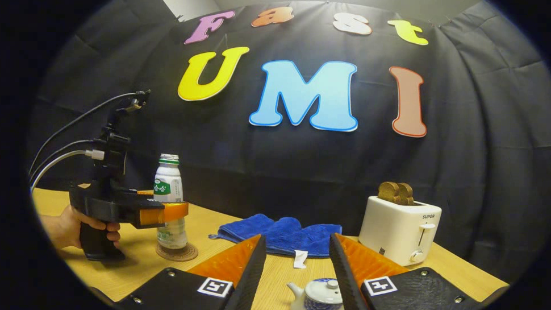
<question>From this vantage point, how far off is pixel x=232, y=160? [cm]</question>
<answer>63.1 centimetres</answer>
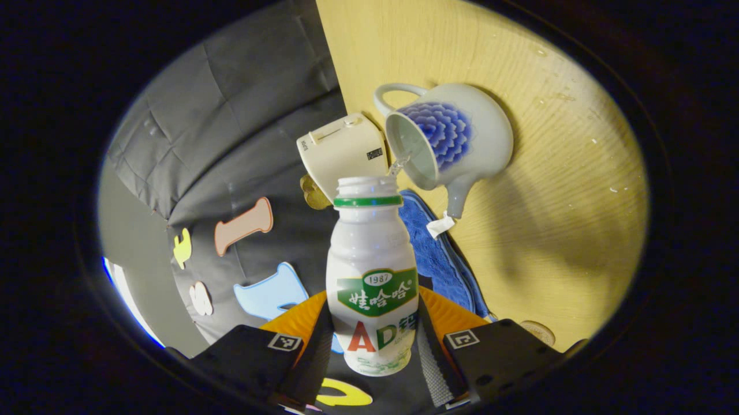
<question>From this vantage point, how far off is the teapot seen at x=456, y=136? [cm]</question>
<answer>7.9 centimetres</answer>
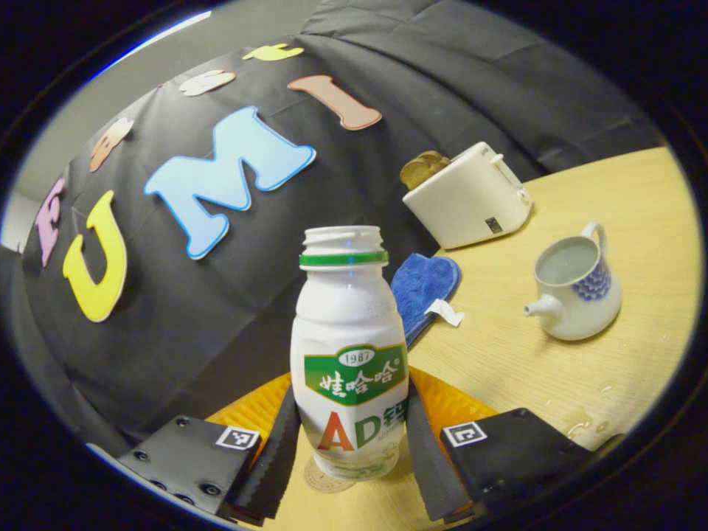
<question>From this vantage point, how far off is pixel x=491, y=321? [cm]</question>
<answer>22.9 centimetres</answer>
